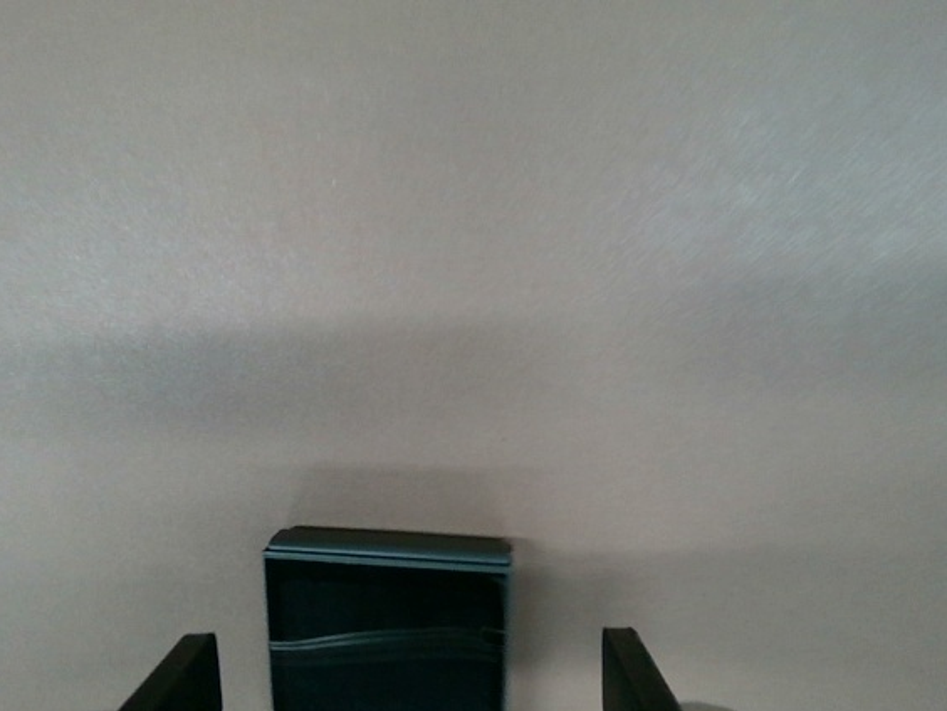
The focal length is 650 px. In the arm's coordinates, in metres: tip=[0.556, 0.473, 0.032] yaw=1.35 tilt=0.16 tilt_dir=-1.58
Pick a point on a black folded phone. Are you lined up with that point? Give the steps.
Black folded phone: at (388, 664)
Spot straight below the gripper: (426, 606)
Error right in the picture ~ -0.011 m
Error up in the picture ~ -0.020 m
Picture right, in the arm's axes = (cos(yaw), sin(yaw)) = (cos(1.35), sin(1.35)) = (0.219, 0.976)
Picture up, in the arm's axes = (-sin(yaw), cos(yaw)) = (-0.976, 0.219)
Move = error right * picture right + error up * picture up = -0.011 * (0.219, 0.976) + (-0.020) * (-0.976, 0.219) = (0.017, -0.015) m
New position = tip + move = (0.556, 0.473) + (0.017, -0.015) = (0.573, 0.458) m
Distance to move = sqrt(0.017**2 + (-0.015)**2) = 0.023 m
Lined up (within 0.02 m)? 0.023 >= 0.02, so no
